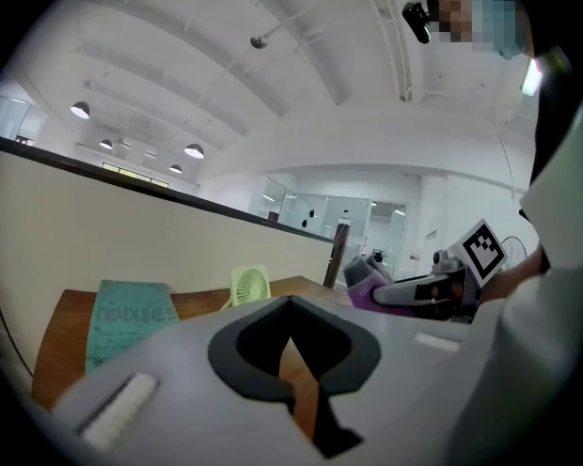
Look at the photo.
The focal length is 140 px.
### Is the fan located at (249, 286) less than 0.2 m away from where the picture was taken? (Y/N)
N.

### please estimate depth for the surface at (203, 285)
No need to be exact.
0.4 m.

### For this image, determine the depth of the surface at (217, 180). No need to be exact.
4.3 m.

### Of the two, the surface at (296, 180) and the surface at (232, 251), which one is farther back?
The surface at (296, 180).

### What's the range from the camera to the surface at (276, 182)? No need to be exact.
4.1 m.

